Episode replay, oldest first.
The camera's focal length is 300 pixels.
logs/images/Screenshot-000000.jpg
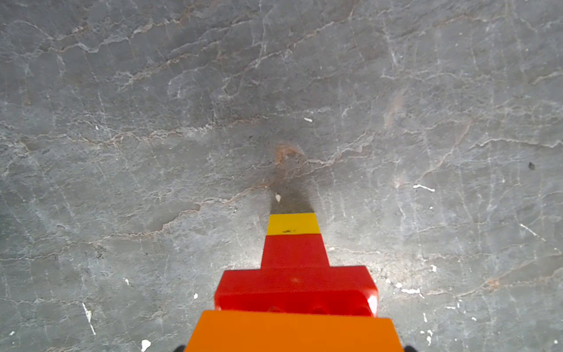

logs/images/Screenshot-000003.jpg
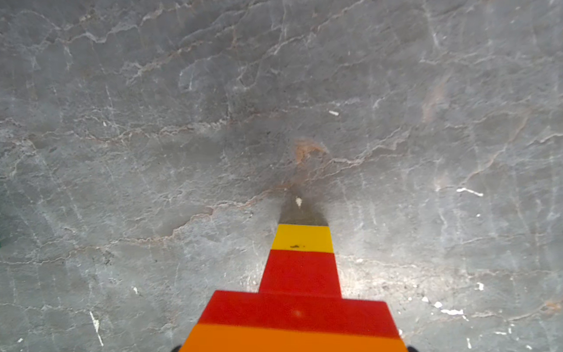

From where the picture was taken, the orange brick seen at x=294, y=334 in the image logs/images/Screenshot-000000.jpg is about 8.6cm away.
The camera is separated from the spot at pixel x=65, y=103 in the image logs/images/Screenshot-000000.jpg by 19.4cm.
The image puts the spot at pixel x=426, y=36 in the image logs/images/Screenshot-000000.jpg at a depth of 18.2cm.
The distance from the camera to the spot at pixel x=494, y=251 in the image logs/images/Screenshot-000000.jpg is 20.6cm.
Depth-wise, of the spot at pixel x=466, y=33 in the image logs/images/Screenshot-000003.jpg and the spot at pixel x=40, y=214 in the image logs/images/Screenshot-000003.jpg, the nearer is the spot at pixel x=466, y=33 in the image logs/images/Screenshot-000003.jpg.
